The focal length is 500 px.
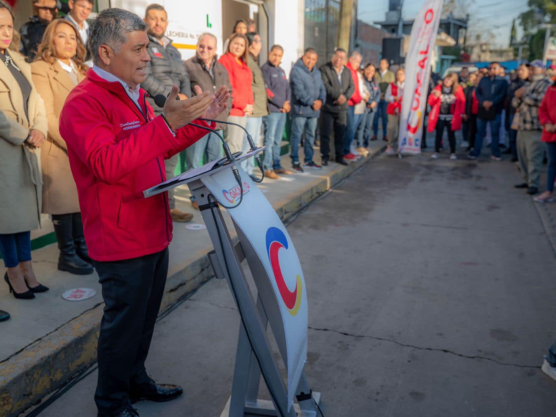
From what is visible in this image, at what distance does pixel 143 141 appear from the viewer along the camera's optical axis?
1764 mm

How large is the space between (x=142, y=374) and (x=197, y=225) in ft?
9.05

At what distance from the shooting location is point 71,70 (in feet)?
12.3

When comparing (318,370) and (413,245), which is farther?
(413,245)

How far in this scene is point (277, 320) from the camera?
2061 millimetres

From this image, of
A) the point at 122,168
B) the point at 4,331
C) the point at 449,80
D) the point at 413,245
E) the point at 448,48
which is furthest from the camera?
the point at 448,48

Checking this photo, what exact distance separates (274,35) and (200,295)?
22.9ft

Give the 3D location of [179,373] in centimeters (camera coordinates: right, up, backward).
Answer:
(-58, -98, -294)

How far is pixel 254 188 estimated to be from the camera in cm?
215

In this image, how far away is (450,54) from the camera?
47.9m

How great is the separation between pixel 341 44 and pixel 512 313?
924cm

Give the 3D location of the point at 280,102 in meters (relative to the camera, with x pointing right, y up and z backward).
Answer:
(0.03, 1.62, -7.60)

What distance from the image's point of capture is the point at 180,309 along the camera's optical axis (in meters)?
3.79

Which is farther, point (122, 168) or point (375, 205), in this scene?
point (375, 205)

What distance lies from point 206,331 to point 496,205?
513 centimetres

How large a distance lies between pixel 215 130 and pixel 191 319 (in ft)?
6.53

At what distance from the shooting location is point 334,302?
3915mm

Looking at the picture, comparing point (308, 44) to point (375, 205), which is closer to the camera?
point (375, 205)

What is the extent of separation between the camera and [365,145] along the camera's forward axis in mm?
11611

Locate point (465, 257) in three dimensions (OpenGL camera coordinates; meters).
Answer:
(1.87, -0.49, -4.94)

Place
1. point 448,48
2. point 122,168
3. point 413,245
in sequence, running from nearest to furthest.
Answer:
point 122,168
point 413,245
point 448,48

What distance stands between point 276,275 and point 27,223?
2.19m

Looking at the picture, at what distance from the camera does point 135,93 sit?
2.17 metres
